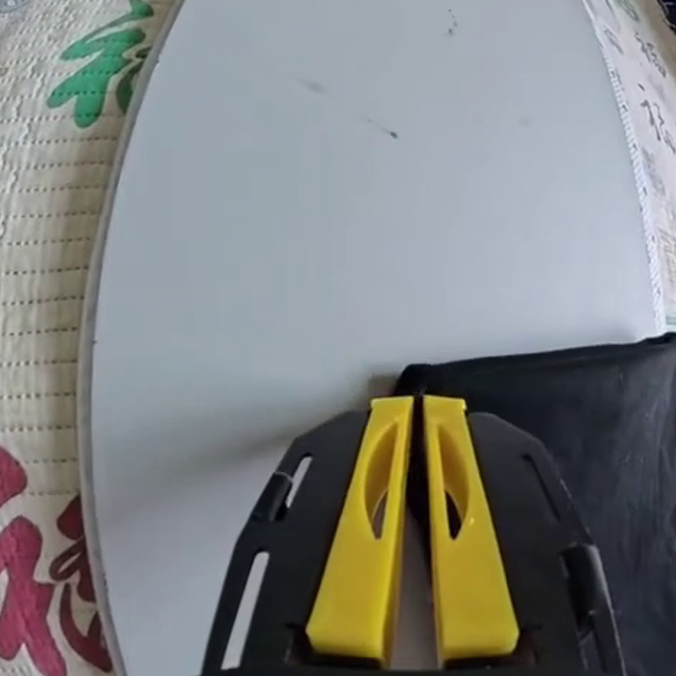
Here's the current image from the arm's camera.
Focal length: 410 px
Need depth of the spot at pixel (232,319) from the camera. 191mm
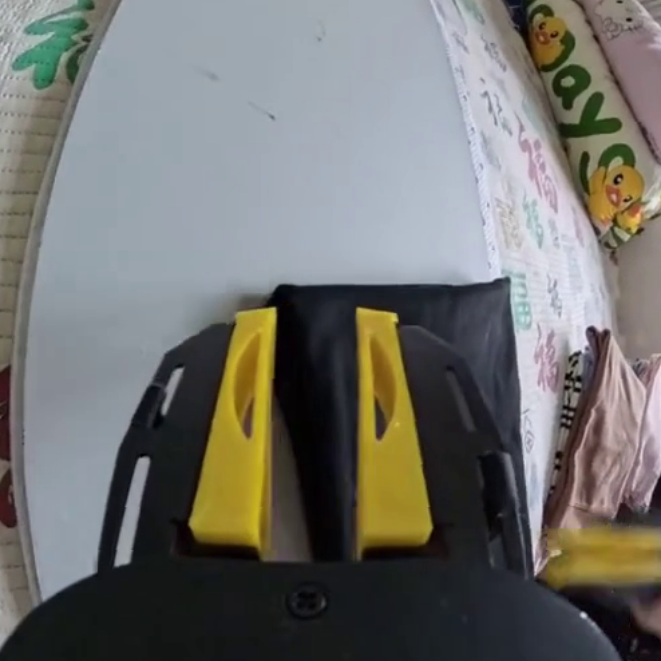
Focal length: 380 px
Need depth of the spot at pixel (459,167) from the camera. 475mm
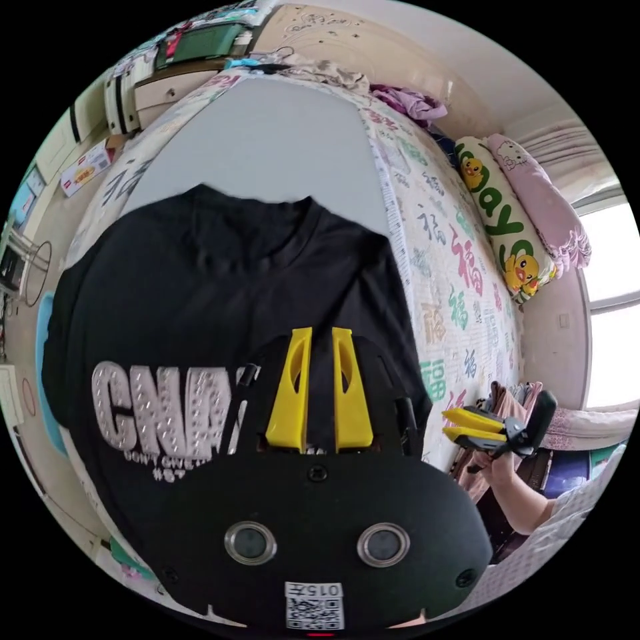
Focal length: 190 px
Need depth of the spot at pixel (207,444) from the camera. 180mm
